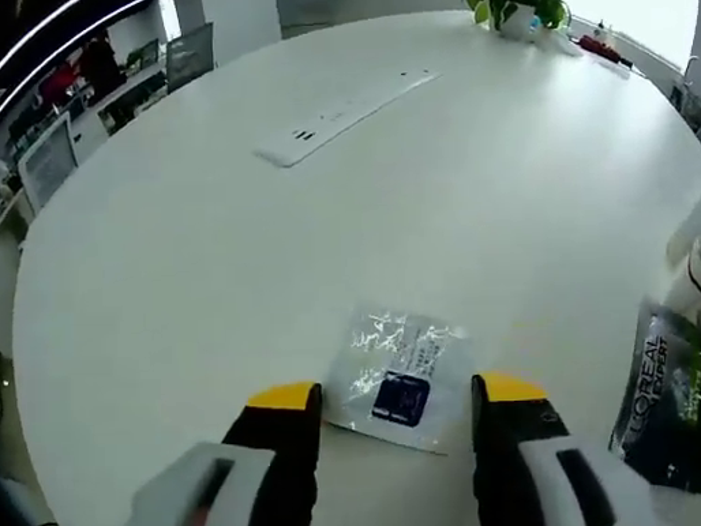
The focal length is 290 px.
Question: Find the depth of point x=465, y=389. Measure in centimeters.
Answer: I'd estimate 11.6 cm.

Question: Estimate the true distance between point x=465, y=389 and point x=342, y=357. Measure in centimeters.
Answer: It's about 6.0 cm.

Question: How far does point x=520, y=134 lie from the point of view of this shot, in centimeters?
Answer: 22.6 cm.

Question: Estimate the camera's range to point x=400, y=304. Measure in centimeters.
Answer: The depth is 14.6 cm.

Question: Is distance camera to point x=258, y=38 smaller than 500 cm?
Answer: Yes

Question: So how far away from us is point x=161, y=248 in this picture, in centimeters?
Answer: It's roughly 19.8 cm from the lens.

